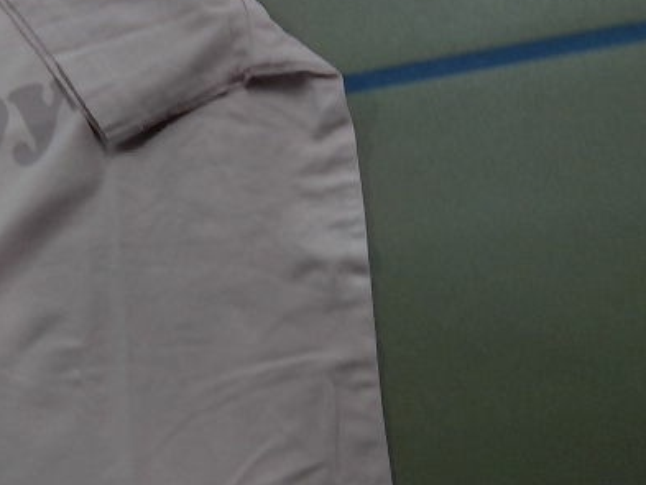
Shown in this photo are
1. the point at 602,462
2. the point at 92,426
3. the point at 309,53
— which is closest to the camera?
the point at 602,462

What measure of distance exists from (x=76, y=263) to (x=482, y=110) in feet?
0.660

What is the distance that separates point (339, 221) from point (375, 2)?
0.356ft

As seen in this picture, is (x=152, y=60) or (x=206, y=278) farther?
(x=152, y=60)

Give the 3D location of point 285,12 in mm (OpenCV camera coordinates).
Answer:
(-19, -113, 371)

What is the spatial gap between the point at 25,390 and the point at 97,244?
0.076 m

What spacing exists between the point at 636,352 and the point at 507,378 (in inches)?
2.03

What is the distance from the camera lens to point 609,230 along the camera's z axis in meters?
0.328

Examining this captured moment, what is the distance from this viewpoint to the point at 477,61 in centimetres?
35.2

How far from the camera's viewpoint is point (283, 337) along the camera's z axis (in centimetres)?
33.6

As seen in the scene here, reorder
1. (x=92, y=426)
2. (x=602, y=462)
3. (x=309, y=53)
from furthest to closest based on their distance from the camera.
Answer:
1. (x=309, y=53)
2. (x=92, y=426)
3. (x=602, y=462)

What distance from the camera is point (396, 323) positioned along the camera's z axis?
331 millimetres

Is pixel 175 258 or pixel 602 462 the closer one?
pixel 602 462

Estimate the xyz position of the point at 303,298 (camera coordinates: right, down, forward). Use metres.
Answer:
(-0.009, 0.025, 0.338)

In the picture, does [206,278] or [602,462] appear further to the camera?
[206,278]

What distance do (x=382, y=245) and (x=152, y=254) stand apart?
0.107 m

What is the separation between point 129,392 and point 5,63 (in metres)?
0.187

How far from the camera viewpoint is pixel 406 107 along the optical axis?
1.153 feet

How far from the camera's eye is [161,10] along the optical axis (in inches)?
14.72

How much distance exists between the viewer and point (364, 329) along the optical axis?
1.089 ft

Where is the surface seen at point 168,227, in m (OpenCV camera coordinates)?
(-0.073, -0.007, 0.354)

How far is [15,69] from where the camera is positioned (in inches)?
15.16

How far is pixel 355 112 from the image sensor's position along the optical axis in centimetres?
35.4
